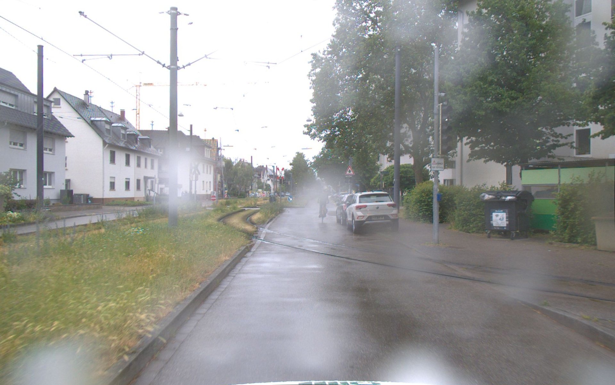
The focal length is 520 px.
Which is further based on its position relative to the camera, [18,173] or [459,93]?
[18,173]

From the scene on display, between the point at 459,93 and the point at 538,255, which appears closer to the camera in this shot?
the point at 538,255

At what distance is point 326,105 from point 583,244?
32.1 m

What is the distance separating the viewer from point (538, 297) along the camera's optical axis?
7.39 meters

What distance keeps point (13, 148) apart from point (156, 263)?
116 ft

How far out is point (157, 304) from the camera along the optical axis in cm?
571

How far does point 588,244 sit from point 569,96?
597cm

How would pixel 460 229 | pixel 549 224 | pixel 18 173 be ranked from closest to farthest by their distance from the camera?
pixel 549 224 → pixel 460 229 → pixel 18 173

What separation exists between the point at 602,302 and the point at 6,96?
41685 mm

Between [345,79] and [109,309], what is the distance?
3989cm

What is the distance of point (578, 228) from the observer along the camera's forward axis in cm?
1408

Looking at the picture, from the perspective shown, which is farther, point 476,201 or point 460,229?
point 460,229

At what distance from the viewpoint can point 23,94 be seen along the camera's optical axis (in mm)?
39938

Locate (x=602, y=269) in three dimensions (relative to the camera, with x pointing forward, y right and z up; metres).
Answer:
(9.86, 5.52, -1.46)

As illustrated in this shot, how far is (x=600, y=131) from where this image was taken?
49.4 ft

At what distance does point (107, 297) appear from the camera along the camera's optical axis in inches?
230

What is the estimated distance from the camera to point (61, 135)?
43.9 meters

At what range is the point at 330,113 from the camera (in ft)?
143

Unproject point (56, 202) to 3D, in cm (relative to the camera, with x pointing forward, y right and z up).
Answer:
(4405, -2185, -105)

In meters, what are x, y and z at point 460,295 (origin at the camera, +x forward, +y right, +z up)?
(7.61, 2.18, -1.49)

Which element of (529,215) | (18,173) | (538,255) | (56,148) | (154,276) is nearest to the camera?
(154,276)

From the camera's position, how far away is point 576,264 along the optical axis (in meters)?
10.5

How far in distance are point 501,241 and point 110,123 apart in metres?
50.9
